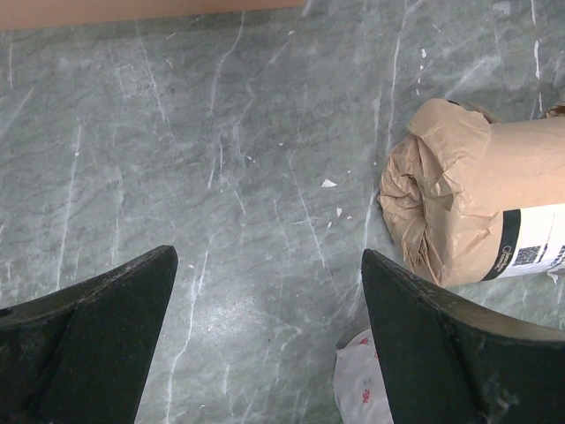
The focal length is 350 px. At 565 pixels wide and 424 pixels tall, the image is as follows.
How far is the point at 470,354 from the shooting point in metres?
0.07

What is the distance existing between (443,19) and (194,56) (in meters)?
0.20

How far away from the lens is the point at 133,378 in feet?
0.36

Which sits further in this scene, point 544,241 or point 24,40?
point 24,40

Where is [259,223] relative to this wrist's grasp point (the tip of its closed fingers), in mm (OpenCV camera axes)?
(-18, -12, 127)

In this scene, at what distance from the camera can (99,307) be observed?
0.09 metres

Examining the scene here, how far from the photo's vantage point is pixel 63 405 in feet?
0.25

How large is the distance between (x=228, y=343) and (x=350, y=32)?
0.27 metres

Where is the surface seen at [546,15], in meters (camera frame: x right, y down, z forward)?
(0.222, -0.166, 0.286)

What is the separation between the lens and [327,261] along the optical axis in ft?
0.94

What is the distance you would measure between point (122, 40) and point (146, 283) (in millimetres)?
209

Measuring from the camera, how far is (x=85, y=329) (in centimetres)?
8.2

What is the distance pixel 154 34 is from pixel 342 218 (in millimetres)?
199

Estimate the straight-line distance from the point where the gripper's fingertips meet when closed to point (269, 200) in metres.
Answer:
0.13

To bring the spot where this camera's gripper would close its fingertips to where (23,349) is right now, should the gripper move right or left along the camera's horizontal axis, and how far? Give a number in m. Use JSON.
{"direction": "left", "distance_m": 0.048}

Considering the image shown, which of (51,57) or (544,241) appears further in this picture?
(51,57)

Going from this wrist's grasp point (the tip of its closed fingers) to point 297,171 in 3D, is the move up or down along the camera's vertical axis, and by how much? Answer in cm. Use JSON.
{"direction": "up", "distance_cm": 5.2}

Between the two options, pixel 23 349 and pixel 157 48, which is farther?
pixel 157 48

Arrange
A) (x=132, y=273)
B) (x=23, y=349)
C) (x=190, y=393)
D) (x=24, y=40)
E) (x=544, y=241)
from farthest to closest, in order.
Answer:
1. (x=190, y=393)
2. (x=24, y=40)
3. (x=544, y=241)
4. (x=132, y=273)
5. (x=23, y=349)

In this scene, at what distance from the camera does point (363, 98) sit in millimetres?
275

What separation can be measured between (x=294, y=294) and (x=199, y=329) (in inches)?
3.24

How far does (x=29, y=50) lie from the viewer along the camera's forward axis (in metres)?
0.24

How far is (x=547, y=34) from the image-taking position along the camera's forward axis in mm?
288

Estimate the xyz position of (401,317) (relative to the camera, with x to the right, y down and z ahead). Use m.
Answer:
(0.035, 0.031, 0.102)

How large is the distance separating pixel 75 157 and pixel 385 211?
23.6 cm

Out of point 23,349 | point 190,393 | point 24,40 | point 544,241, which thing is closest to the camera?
point 23,349

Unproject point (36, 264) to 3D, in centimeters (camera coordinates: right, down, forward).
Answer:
(-18.5, 3.8, 25.8)
